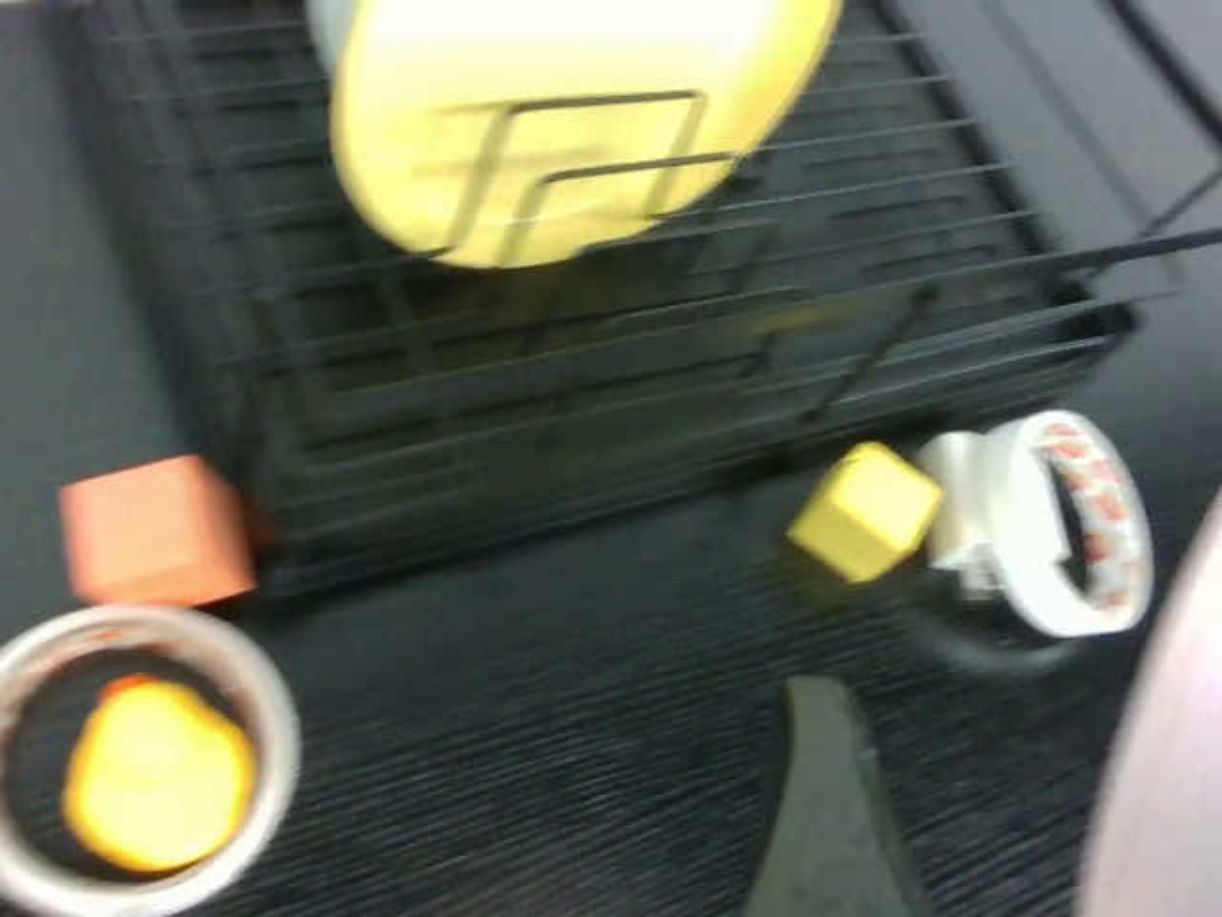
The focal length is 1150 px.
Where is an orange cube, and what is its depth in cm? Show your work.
Pixel: (155, 530)
Edges: (65, 549), (244, 523)
Size in the image = sqrt((244 - 65)^2 + (549 - 523)^2) = 181 px
Real size ≈ 5.8 cm
Distance from the camera = focal length * real size / size in the image = 1150 * 5.8 / 181 = 36.9 cm
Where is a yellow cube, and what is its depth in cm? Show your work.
Pixel: (863, 511)
Edges: (831, 569), (908, 462)
Size in the image = sqrt((908 - 831)^2 + (569 - 462)^2) = 132 px
Real size ≈ 5.5 cm
Distance from the camera = focal length * real size / size in the image = 1150 * 5.5 / 132 = 47.9 cm
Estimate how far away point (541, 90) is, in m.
0.435
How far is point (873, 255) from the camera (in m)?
0.581
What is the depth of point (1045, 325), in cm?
58.6
